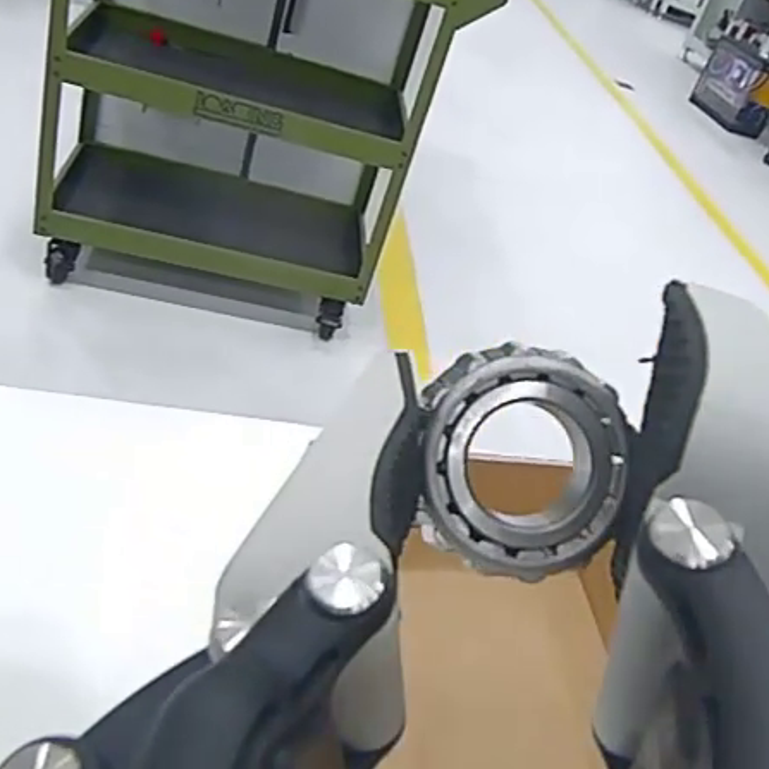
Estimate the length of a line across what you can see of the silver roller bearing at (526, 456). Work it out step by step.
True size: about 3.4 cm
Edge pixels: (526, 348), (526, 578)
Size in the image = 578 - 348 = 230 px
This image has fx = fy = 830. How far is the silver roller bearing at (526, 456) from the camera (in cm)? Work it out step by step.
Distance = focal length * true size / size in the image = 830 * 3.4 / 230 = 12.3 cm
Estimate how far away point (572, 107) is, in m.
3.414
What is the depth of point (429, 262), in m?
2.036
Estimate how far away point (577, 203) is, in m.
2.623
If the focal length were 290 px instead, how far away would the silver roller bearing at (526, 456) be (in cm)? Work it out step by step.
Distance = focal length * true size / size in the image = 290 * 3.4 / 230 = 4.3 cm
